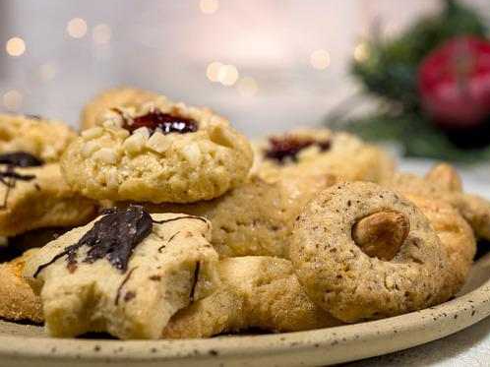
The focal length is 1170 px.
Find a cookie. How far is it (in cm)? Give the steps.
Position in the image: (124, 273)
Opposite edges: (35, 292), (213, 251)
Size in the image = √((213 − 35)² + (292 − 251)²) = 183 px
Real size ≈ 5.5 cm
Depth = focal length × real size ÷ size in the image = 1170 × 5.5 ÷ 183 = 35.2 cm
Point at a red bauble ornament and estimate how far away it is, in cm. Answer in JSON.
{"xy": [465, 82], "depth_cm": 58.7}
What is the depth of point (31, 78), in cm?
71.7
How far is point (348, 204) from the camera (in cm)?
37.1
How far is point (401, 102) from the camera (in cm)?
64.0
